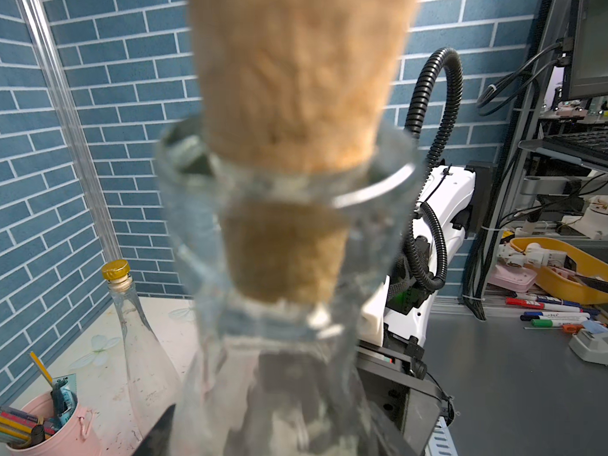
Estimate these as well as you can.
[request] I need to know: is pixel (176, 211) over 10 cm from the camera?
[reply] no
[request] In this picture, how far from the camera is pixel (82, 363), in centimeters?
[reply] 60.4 cm
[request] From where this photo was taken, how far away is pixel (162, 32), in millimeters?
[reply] 605 mm
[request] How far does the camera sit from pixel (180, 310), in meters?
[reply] 0.785 m
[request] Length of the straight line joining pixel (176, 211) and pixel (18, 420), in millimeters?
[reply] 505 mm
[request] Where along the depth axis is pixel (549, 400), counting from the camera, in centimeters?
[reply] 56.5 cm
